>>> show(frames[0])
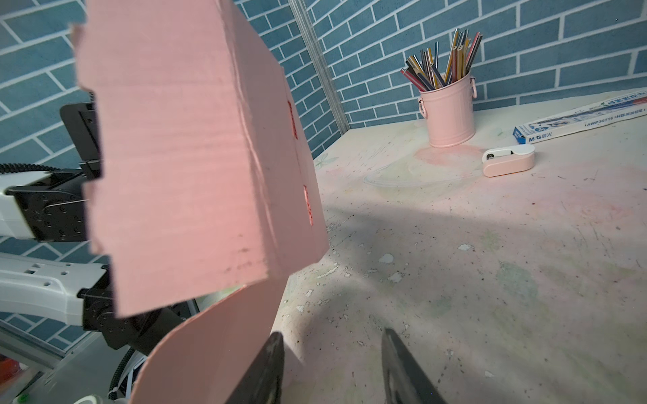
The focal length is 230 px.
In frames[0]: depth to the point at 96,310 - 12 inches
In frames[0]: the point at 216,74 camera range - 3 inches
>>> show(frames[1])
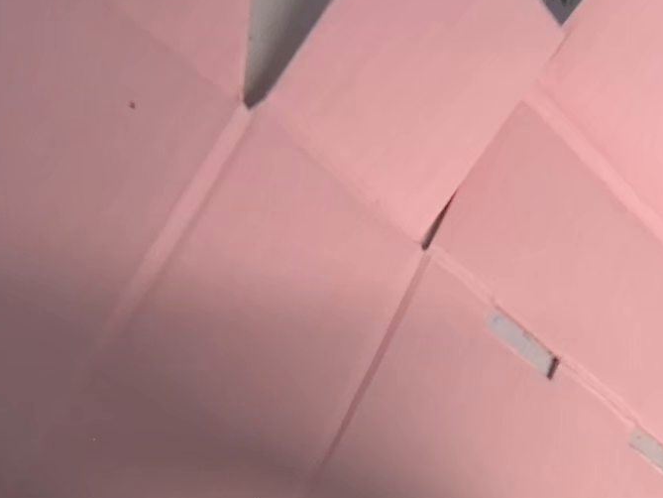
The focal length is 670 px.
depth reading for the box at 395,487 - 5 inches
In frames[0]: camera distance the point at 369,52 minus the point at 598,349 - 20 inches
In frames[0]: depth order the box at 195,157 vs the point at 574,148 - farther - The point at 574,148
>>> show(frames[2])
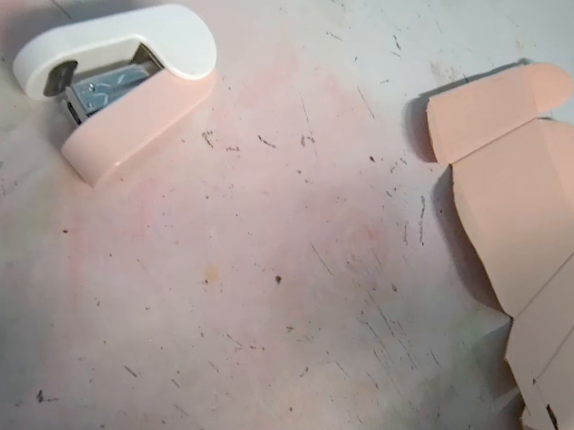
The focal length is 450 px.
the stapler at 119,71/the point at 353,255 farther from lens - The point at 353,255
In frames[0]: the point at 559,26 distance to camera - 17 inches
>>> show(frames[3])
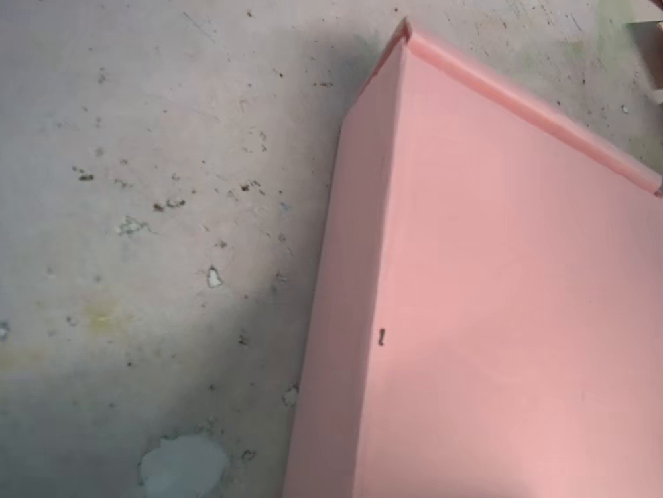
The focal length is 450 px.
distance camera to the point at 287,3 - 6 inches
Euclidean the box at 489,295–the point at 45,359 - 4 inches
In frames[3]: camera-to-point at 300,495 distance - 4 inches
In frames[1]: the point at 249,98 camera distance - 5 inches
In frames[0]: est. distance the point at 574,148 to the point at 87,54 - 20 inches
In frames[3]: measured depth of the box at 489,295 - 4 inches
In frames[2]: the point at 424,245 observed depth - 10 inches
